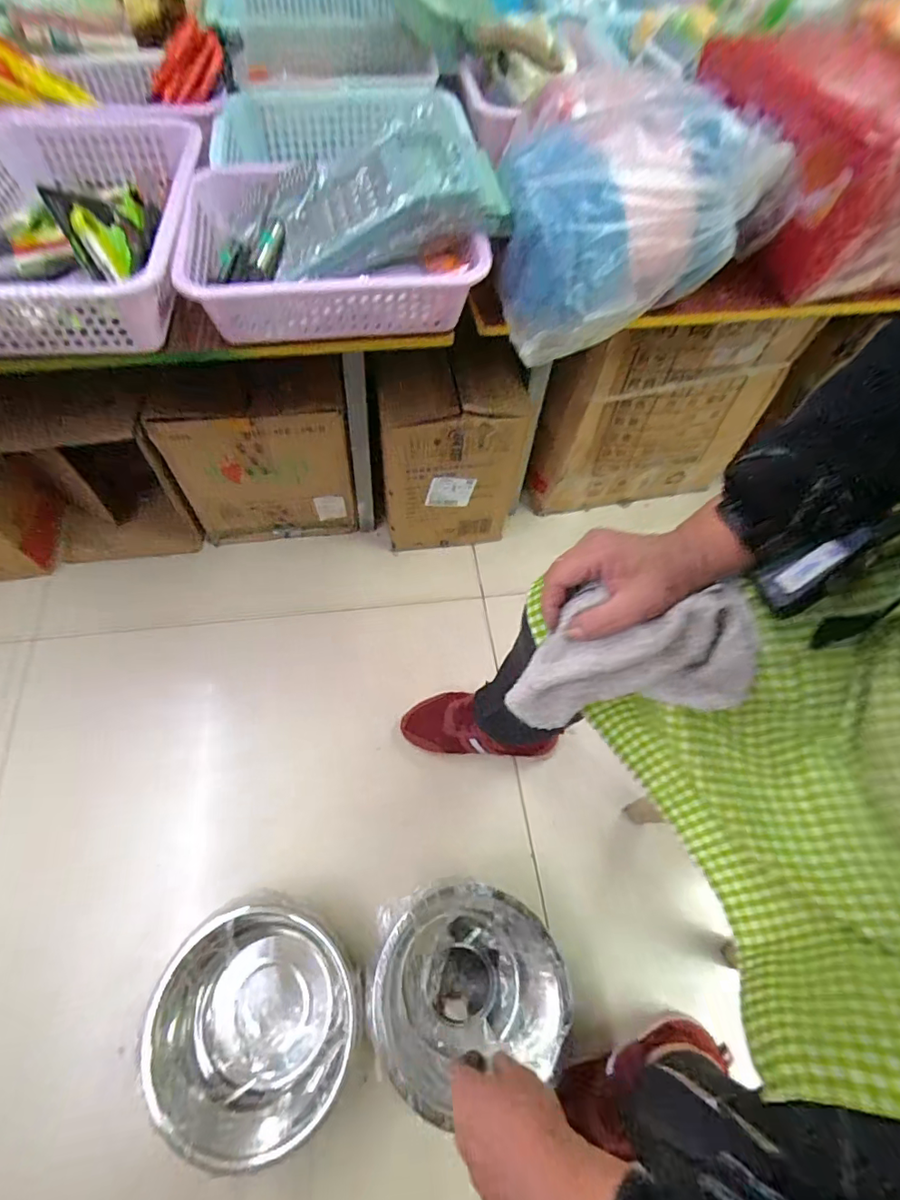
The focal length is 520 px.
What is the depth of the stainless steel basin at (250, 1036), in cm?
61.6
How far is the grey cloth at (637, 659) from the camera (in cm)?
39.5
